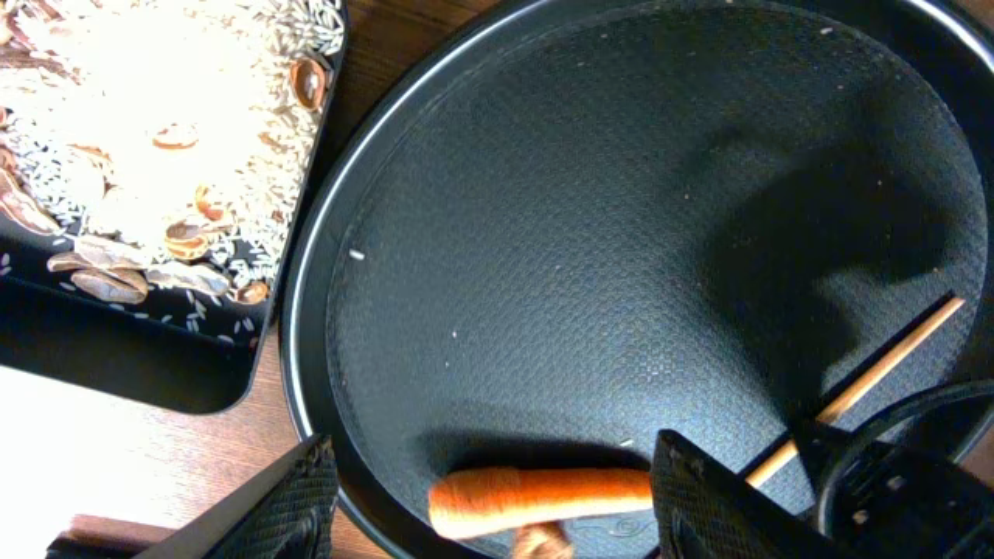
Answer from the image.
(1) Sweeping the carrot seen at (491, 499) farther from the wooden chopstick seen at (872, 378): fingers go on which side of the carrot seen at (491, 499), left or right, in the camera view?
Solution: Right.
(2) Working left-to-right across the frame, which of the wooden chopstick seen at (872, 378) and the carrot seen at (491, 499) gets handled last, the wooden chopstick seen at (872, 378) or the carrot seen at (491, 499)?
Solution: The wooden chopstick.
